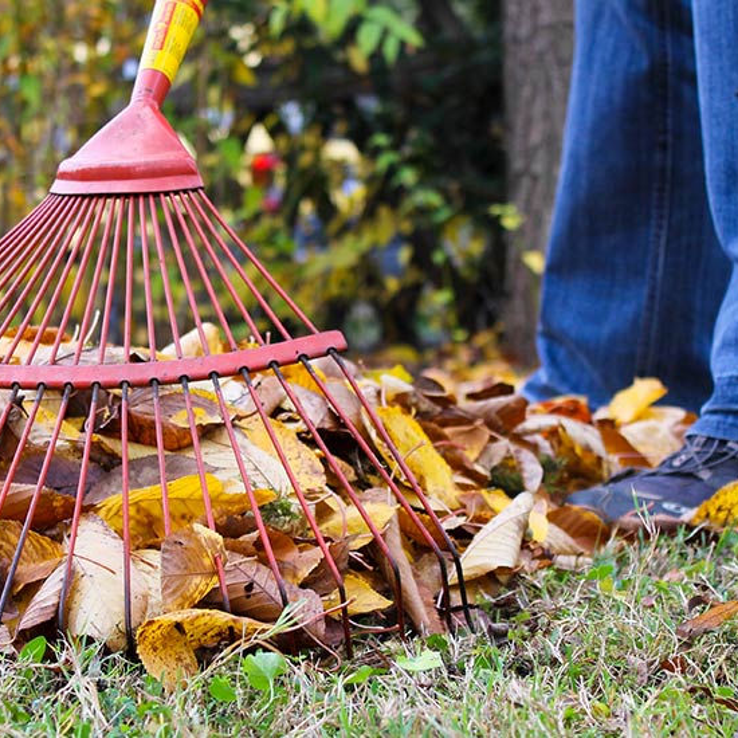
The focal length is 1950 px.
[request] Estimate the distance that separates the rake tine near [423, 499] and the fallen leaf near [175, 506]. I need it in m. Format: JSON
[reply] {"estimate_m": 0.16}
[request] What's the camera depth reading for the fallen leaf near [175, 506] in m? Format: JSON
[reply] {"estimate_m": 1.28}
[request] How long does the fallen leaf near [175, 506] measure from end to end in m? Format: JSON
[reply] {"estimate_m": 0.11}
